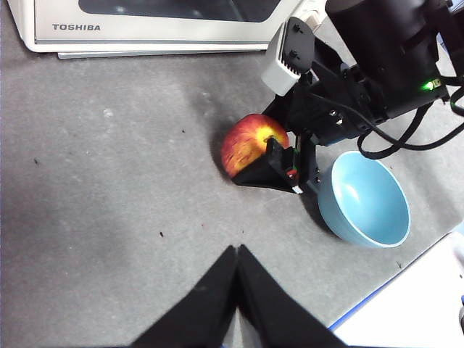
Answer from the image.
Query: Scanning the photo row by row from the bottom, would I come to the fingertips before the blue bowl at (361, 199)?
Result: Yes.
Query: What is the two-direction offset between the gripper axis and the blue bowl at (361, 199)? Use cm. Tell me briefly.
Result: The gripper should go 16.5cm right and 11.6cm down.
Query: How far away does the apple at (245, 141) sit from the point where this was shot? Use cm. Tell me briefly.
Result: I'd say 33.2cm.
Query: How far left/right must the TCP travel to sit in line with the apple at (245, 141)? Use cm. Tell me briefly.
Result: For the apple at (245, 141): 0.7cm right.
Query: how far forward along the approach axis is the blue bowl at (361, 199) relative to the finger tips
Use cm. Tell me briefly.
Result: Around 29.8cm to go.
